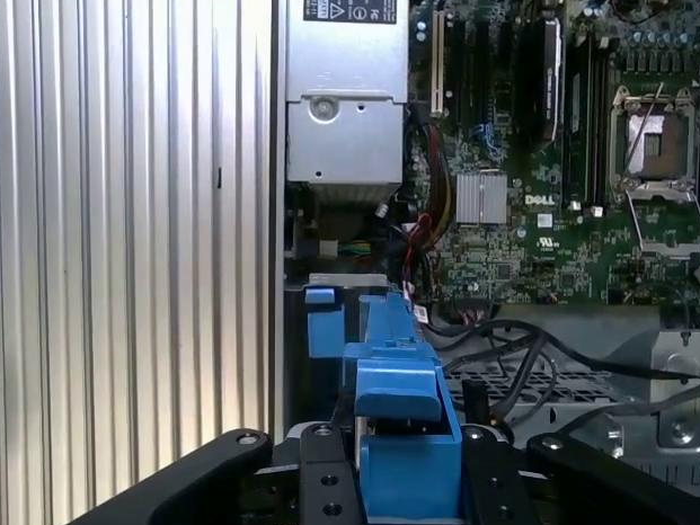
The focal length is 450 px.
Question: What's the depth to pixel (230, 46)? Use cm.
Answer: That's 39.9 centimeters.

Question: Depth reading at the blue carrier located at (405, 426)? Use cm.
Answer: The camera is 11.3 centimeters from the blue carrier located at (405, 426).

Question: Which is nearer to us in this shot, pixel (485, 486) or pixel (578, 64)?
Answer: It's pixel (485, 486).

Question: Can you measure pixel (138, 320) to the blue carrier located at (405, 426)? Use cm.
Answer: About 35.2 centimeters apart.

